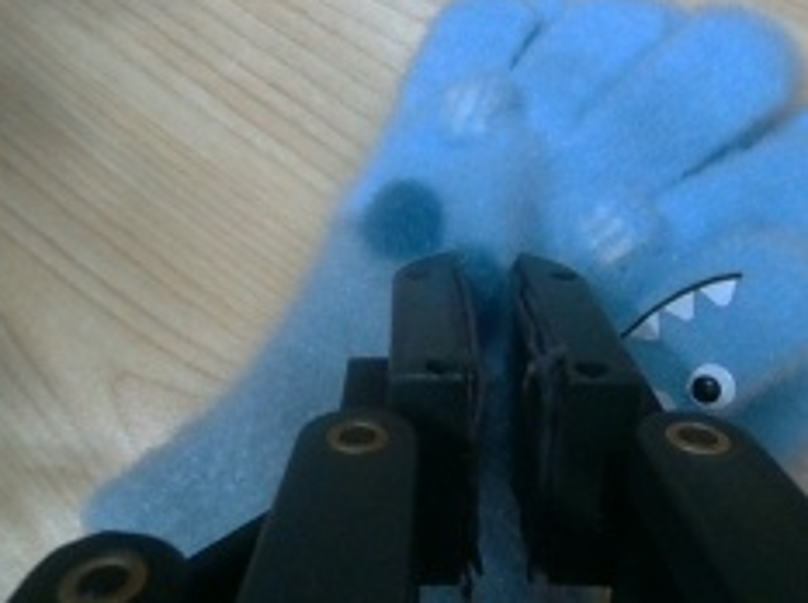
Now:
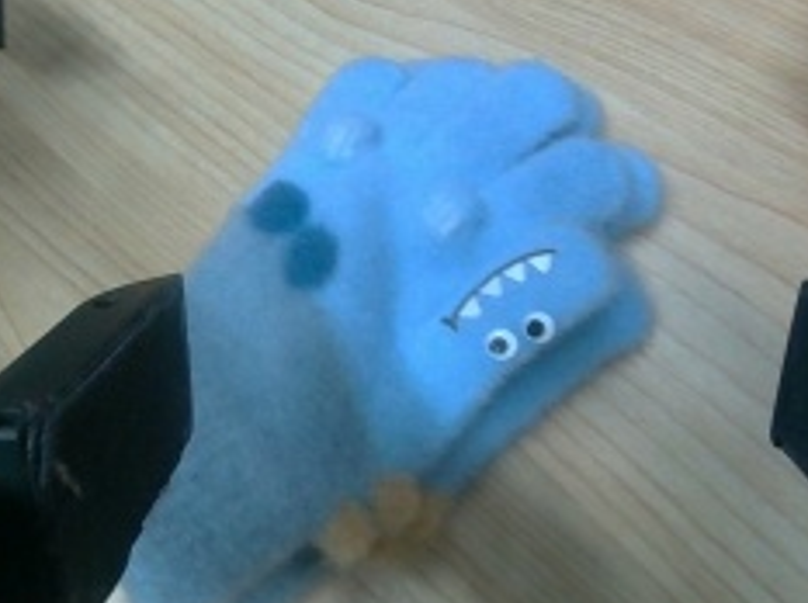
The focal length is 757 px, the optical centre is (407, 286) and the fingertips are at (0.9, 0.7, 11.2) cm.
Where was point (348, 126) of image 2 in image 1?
[477, 90]
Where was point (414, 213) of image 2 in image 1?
[571, 225]
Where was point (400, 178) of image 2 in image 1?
[554, 168]
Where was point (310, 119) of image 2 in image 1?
[415, 81]
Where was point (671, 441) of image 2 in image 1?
out of view
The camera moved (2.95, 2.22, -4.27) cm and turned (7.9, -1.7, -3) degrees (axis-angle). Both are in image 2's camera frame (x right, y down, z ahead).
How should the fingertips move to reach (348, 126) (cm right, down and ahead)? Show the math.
In image 1: (477, 90)
Lens distortion: small
With the camera's turn undone = (477, 90) rotated by (-7.9, 1.7, 3) degrees = (505, 202)
Disparity in x = 505 − 348 = 157 px
Pixels from centre = 505 − 407 = 98 px
Depth = (focal length × move right − pixels from centre × move ahead) ÷ disparity = (757 × 2.95 − 98 × (-4.27)) ÷ 157 = (2233.15 − (-418.46)) ÷ 157 = 2651.61 ÷ 157 = 16.9 cm
Right of the camera = (x − centre x) × depth ÷ focal length = (348 − 407) × 16.9 ÷ 757 = -1.3 cm
Down from the camera = (y − centre y) × depth ÷ focal length = (126 − 286) × 16.9 ÷ 757 = -3.6 cm
Offset = (right, down, depth) − fingertips = (-1.3, -3.6, 16.9) − (0.9, 0.7, 11.2) = (-2.2, -4.3, 5.7) cm
Between the fingers? no
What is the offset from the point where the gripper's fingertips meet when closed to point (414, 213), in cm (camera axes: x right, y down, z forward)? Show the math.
In image 1: (571, 225)
Lens distortion: small
With the camera's turn undone = (571, 225) rotated by (-7.9, 1.7, 3) degrees = (595, 339)
Disparity in x = 595 − 414 = 181 px
Pixels from centre = 595 − 407 = 188 px
Depth = (focal length × move right − pixels from centre × move ahead) ÷ disparity = (757 × 2.95 − 188 × (-4.27)) ÷ 181 = (2233.15 − (-802.76)) ÷ 181 = 3035.91 ÷ 181 = 16.8 cm
Right of the camera = (x − centre x) × depth ÷ focal length = (414 − 407) × 16.8 ÷ 757 = 0.2 cm
Down from the camera = (y − centre y) × depth ÷ focal length = (213 − 286) × 16.8 ÷ 757 = -1.6 cm
Offset = (right, down, depth) − fingertips = (0.2, -1.6, 16.8) − (0.9, 0.7, 11.2) = (-0.7, -2.3, 5.6) cm
Between the fingers? no
